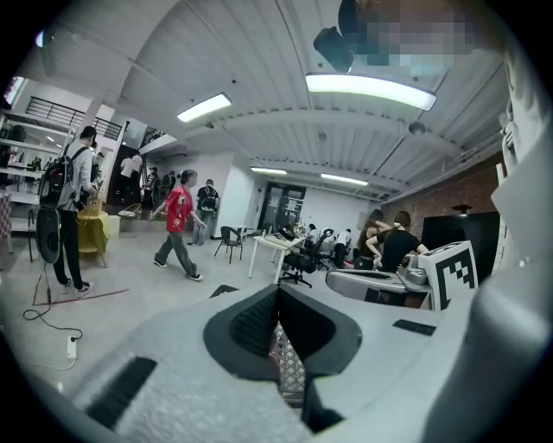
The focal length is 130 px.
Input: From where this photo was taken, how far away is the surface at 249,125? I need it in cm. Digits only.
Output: 206.7
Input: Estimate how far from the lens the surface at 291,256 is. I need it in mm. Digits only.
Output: 2181
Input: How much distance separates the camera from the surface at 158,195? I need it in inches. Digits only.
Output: 138.6
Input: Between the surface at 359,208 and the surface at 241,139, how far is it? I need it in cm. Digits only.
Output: 444.8
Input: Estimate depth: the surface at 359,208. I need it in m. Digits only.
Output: 4.296
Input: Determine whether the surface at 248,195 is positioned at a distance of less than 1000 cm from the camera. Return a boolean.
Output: True
